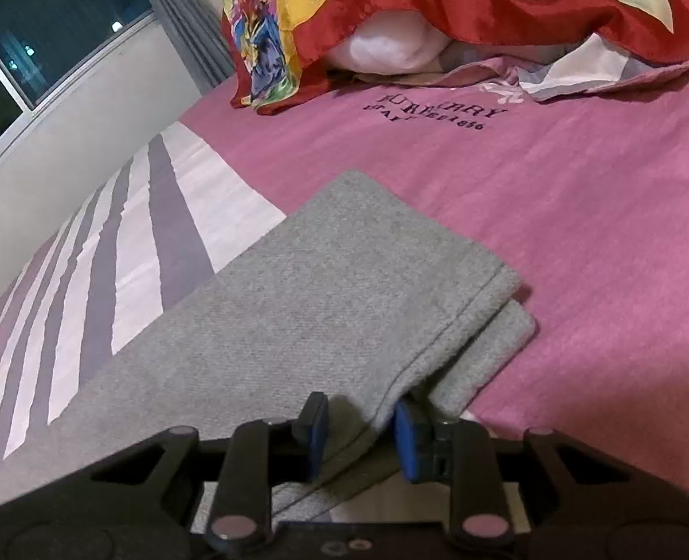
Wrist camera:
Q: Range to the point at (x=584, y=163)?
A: Maybe 20.9 centimeters.
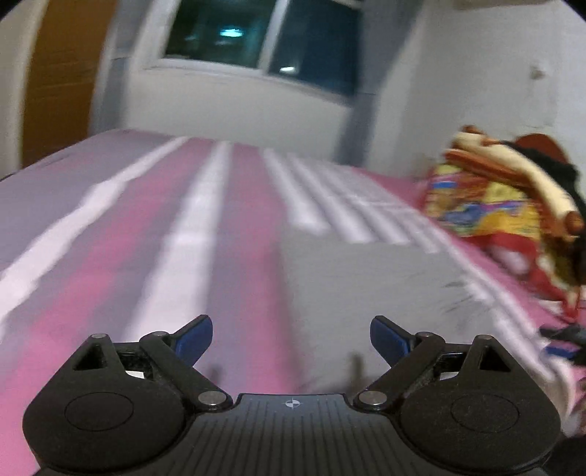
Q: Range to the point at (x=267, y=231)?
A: Maybe 41.6 centimeters.
